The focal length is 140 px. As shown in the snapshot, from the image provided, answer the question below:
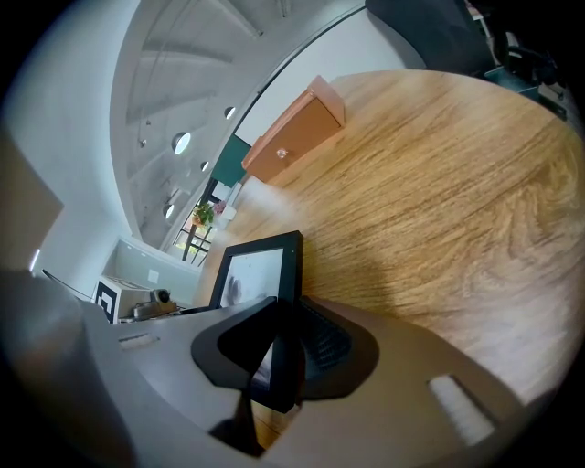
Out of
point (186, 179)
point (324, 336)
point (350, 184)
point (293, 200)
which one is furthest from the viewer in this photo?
point (186, 179)

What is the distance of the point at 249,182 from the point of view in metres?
0.592

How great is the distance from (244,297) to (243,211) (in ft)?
1.058

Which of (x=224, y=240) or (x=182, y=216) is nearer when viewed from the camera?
(x=224, y=240)

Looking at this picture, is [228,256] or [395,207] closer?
[395,207]

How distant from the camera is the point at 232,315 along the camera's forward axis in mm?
71

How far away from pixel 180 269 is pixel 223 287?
321.2 cm

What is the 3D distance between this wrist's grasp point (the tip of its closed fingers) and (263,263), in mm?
42

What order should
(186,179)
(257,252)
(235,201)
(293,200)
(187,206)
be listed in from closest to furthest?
(257,252) < (293,200) < (235,201) < (186,179) < (187,206)

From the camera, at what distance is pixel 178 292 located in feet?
8.024

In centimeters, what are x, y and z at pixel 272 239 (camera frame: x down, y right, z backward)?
(0.8, -1.9, -14.4)

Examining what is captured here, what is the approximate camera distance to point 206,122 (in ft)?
12.407

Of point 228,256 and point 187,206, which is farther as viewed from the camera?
point 187,206

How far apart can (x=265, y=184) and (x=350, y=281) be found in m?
0.333

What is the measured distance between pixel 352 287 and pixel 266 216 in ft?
0.651

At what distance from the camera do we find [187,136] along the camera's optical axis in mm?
2110

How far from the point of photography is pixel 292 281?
117 millimetres

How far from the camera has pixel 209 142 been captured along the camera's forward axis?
180.40 inches

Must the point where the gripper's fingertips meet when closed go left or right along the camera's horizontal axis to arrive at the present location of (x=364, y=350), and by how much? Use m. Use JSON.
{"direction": "right", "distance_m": 0.036}

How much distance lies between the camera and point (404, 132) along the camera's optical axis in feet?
0.307

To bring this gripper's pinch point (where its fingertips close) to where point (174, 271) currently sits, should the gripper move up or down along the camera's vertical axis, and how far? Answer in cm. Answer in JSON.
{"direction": "down", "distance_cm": 79.3}

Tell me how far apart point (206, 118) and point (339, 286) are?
629.4cm

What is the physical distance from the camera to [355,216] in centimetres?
10.6

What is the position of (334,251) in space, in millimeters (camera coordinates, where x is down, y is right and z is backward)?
(16, 35, -108)

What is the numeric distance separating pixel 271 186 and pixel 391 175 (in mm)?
260

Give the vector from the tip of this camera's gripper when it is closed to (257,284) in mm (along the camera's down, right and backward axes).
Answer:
(0, -27, -24)

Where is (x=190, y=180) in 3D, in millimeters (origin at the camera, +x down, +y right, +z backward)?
(-2156, -4257, -4914)
